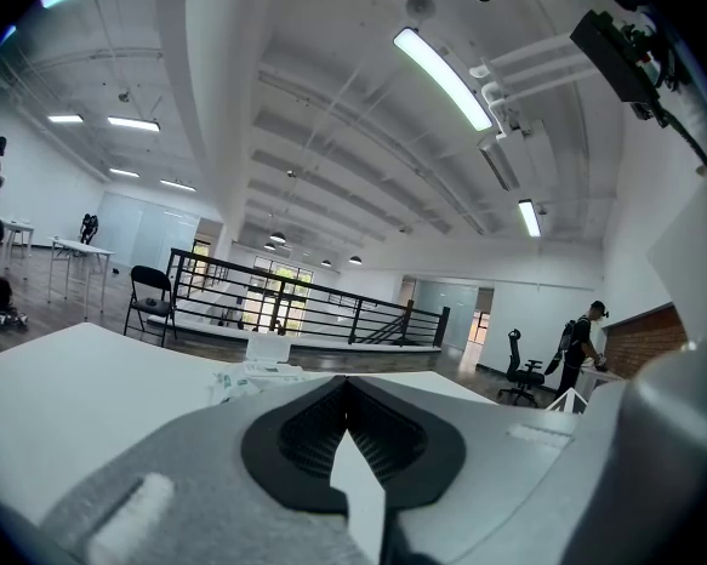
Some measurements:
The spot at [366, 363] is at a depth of 9.0 feet.
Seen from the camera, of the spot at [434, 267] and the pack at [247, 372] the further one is the spot at [434, 267].
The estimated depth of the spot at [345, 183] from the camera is 14.2 feet.
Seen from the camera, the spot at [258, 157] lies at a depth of 11.4 feet.
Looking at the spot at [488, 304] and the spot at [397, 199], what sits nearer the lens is the spot at [397, 199].
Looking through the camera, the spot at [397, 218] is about 18.2 feet away.
